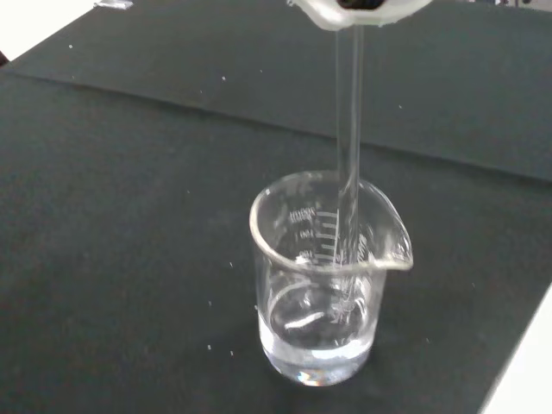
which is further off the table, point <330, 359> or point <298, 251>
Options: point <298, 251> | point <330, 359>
point <298, 251>

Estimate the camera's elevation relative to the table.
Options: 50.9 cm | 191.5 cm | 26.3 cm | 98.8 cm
26.3 cm

